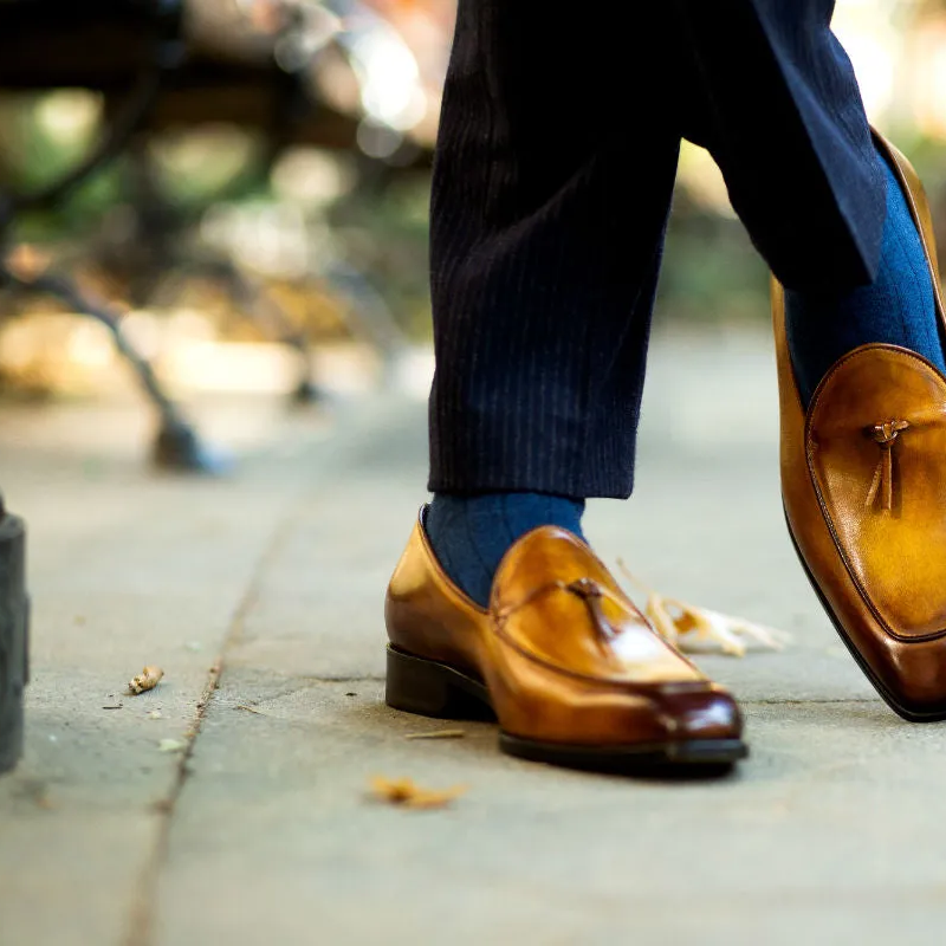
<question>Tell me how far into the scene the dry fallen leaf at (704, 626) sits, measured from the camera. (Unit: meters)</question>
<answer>about 1.45 metres</answer>
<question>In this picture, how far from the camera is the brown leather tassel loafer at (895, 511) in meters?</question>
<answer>about 1.27 metres</answer>
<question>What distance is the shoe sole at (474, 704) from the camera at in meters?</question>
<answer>about 1.24 metres</answer>
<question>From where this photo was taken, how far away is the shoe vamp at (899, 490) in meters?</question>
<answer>about 1.27 metres</answer>
